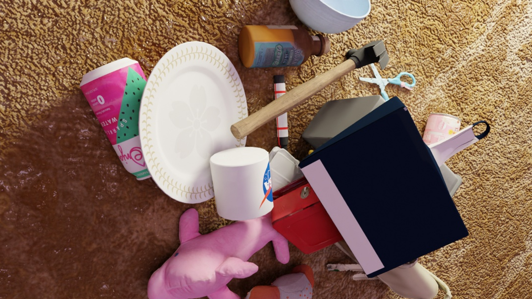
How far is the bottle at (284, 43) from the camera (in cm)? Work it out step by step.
Opposite edges: (238, 46), (329, 46)
True span ~ 15.6 cm
Span in the image = 329 - 238 = 91 px
Focal length ~ 450 px
Distance from the camera = focal length * true span / span in the image = 450 * 15.6 / 91 = 77.1 cm
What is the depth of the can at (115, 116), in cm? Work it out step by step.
Opposite edges: (96, 68), (150, 177)
True span ~ 18.0 cm
Span in the image = sqrt((150 - 96)**2 + (177 - 68)**2) = 122 px
Distance from the camera = focal length * true span / span in the image = 450 * 18.0 / 122 = 66.4 cm
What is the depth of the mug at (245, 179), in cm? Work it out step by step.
Opposite edges: (241, 147), (241, 220)
True span ~ 11.9 cm
Span in the image = 220 - 147 = 73 px
Distance from the camera = focal length * true span / span in the image = 450 * 11.9 / 73 = 73.4 cm
